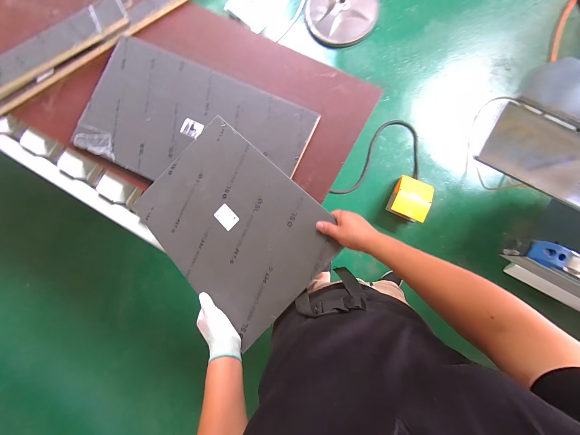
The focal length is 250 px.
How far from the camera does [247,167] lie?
632 mm

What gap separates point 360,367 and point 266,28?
6.012 ft

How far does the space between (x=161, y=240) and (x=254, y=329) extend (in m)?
0.336

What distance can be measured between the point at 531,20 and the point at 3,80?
239.4cm

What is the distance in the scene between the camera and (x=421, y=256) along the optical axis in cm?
41.8

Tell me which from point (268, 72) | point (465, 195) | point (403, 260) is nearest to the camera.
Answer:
point (403, 260)

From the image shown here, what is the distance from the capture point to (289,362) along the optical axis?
0.337 metres

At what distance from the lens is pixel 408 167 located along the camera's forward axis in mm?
1406

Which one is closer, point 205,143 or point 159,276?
point 205,143

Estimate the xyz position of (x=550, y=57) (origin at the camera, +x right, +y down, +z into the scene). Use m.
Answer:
(1.460, -0.899, 1.385)

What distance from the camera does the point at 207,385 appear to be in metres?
0.448

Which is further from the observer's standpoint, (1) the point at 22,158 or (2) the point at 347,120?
(1) the point at 22,158

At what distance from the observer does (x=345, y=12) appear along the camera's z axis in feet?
4.757

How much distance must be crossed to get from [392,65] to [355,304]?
61.17 inches

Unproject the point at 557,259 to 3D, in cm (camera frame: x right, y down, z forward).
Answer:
(52.6, 8.3, 48.6)

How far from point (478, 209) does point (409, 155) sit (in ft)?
1.571

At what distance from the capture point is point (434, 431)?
18.8 cm

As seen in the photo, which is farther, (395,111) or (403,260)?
(395,111)

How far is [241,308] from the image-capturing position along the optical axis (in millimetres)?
556

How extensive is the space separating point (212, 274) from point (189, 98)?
53.4 cm

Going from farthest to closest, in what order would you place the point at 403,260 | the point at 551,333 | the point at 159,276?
the point at 159,276, the point at 403,260, the point at 551,333

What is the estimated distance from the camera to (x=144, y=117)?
0.752m

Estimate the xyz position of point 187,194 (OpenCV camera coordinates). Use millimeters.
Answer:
(-275, -62, 664)
